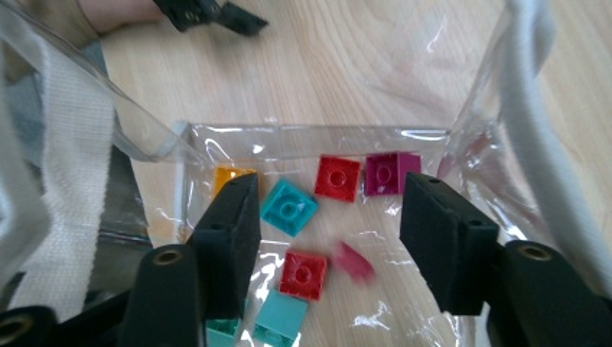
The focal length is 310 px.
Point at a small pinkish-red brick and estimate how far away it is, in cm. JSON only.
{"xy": [354, 260], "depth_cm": 25.2}
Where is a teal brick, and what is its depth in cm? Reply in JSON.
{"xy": [289, 207], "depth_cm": 24.7}
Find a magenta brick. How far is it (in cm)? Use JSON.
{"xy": [391, 172], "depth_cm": 23.7}
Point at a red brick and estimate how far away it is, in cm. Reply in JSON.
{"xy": [337, 178], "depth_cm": 24.5}
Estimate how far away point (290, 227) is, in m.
0.25
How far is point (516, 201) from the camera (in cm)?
24.6
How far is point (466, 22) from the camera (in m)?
0.27
